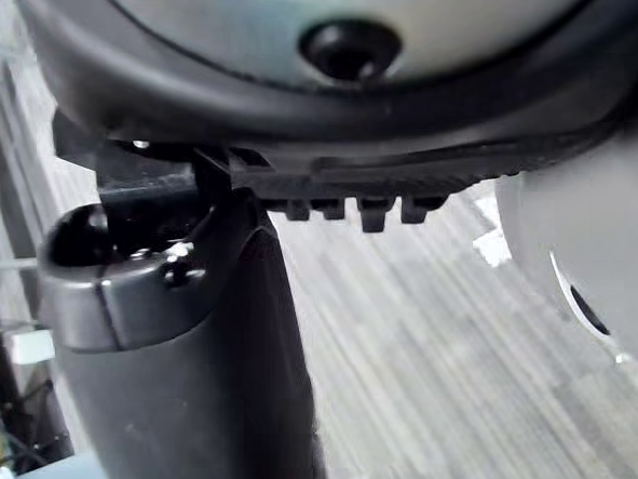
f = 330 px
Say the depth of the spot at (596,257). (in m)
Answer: It's about 0.093 metres away.
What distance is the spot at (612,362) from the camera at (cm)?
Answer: Roughly 57.3 centimetres.
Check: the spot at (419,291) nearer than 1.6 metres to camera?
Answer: Yes.
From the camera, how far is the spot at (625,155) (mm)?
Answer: Somewhere near 70 millimetres.
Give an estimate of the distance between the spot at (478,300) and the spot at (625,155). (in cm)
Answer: It comes to 68.1 centimetres.
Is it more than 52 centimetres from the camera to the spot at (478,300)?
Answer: Yes.
